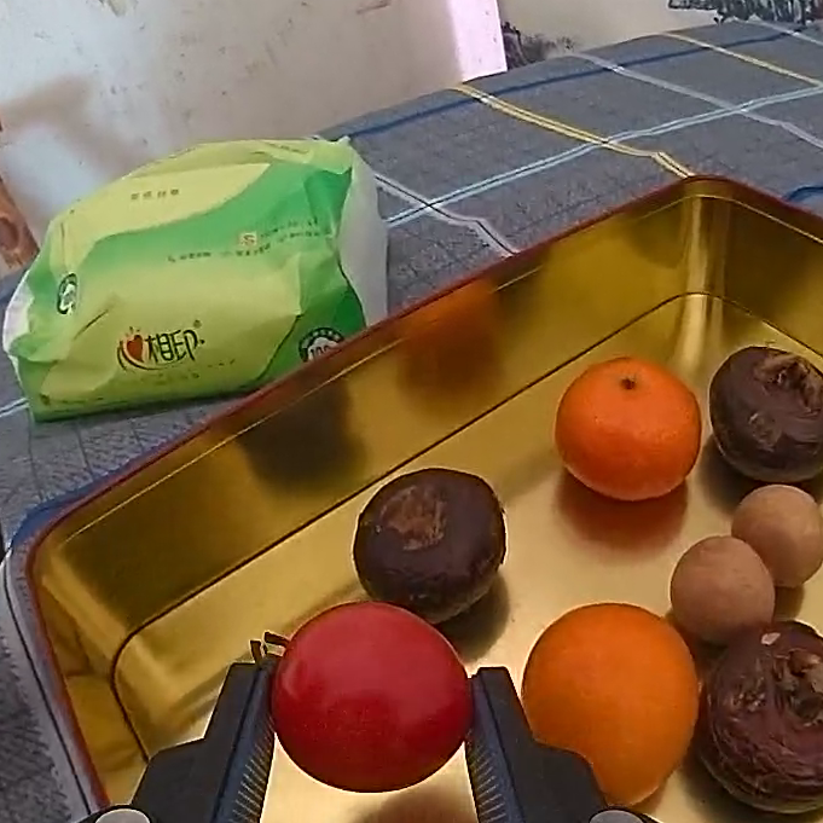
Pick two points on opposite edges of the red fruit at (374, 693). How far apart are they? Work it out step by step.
Real span ≈ 2.9 cm
Edges: (329, 783), (414, 615)
Span in the image = √((414 − 329)² + (783 − 615)²) = 188 px
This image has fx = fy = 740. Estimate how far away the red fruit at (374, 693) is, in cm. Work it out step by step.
Distance = focal length × real span ÷ span in the image = 740 × 2.9 ÷ 188 = 11.4 cm
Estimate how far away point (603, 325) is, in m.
0.227
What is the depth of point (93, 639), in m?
0.174
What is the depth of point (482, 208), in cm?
31.2
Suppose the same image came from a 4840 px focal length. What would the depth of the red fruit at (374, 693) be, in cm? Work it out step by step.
Distance = focal length × real span ÷ span in the image = 4840 × 2.9 ÷ 188 = 74.7 cm
